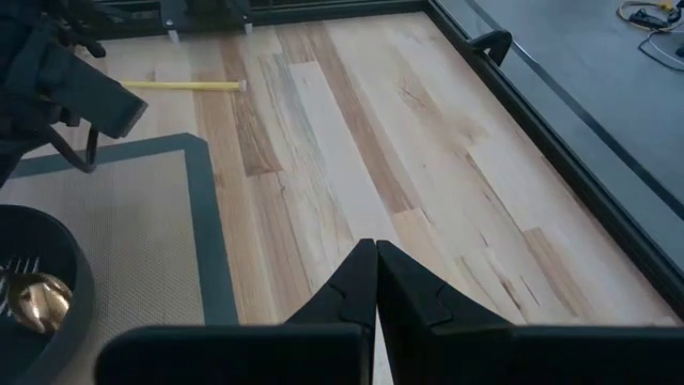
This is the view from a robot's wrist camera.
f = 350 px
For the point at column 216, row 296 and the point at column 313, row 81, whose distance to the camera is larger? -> Looks like the point at column 313, row 81.
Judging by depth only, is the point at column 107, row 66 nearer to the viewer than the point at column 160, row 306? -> No.
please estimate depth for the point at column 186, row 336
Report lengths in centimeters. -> 3.5 centimeters.
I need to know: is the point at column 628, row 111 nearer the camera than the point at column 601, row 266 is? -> No.
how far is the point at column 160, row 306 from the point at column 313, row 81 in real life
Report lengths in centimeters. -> approx 32.9 centimeters
